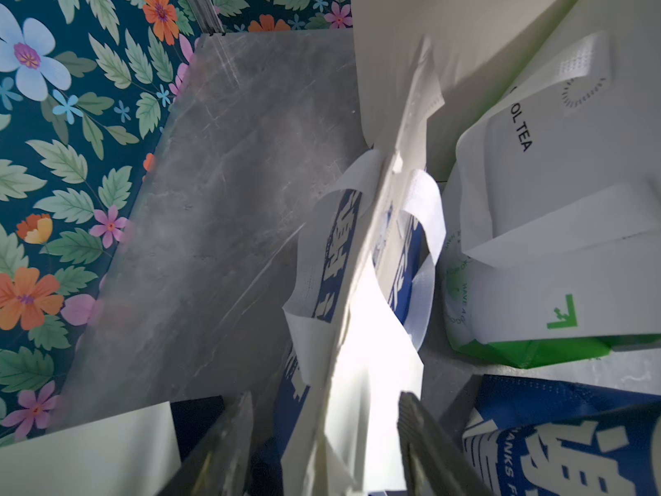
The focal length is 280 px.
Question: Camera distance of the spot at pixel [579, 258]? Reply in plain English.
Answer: 165 millimeters.

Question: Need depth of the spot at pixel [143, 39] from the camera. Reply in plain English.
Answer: 470 millimeters, roughly.

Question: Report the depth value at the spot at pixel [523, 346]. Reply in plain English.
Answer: Approximately 233 millimeters.

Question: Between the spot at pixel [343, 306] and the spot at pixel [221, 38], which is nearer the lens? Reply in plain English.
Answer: The spot at pixel [343, 306] sits closer.

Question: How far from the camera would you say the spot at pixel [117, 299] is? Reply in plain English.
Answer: About 418 millimeters from the camera.

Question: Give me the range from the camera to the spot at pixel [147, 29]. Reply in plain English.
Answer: 477 millimeters or so.

